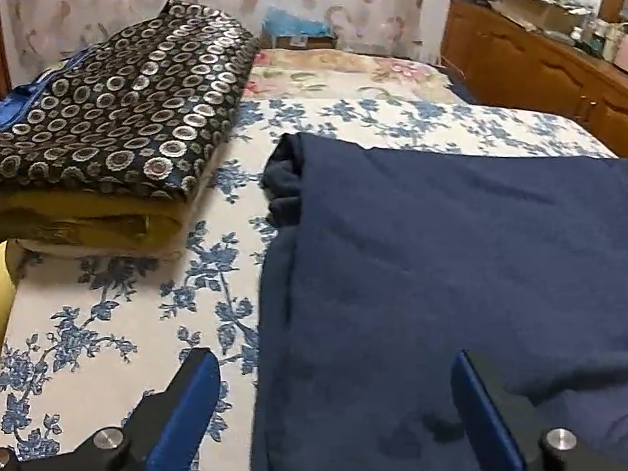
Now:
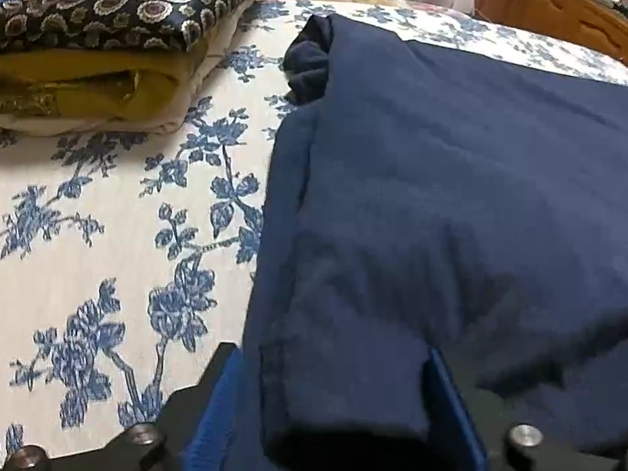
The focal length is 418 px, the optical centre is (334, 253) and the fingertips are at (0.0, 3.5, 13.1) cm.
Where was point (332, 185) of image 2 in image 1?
[310, 304]
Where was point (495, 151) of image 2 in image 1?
[445, 252]
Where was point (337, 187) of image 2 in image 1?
[314, 304]
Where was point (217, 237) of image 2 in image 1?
[225, 354]
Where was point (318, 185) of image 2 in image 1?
[299, 305]
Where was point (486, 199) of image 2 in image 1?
[438, 301]
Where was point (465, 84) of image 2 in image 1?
[419, 188]
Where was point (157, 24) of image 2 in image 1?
[161, 181]
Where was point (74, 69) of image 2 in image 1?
[91, 210]
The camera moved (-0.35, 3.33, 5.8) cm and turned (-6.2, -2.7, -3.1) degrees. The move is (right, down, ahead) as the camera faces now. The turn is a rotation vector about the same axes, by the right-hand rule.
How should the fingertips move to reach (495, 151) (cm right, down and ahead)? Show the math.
In image 1: (445, 252)
Lens distortion: too large to triangulate
Estimated depth ≈ 18.5 cm
Right of the camera ≈ 7.7 cm
Down from the camera ≈ -4.9 cm
From the fingertips = (right, down, depth) - fingertips = (7.7, -4.9, 18.5) - (0.0, 3.5, 13.1) = (7.7, -8.4, 5.4) cm
Between the fingers? no
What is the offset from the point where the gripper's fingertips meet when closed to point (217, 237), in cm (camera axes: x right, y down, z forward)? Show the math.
In image 1: (225, 354)
Lens distortion: too large to triangulate
Estimated depth ≈ 15.9 cm
Right of the camera = (x - centre x) * depth / focal length = (217 - 334) * 15.9 / 418 = -4.5 cm
Down from the camera = (y - centre y) * depth / focal length = (237 - 253) * 15.9 / 418 = -0.6 cm
From the fingertips = (right, down, depth) - fingertips = (-4.5, -0.6, 15.9) - (0.0, 3.5, 13.1) = (-4.5, -4.1, 2.8) cm
Between the fingers? no
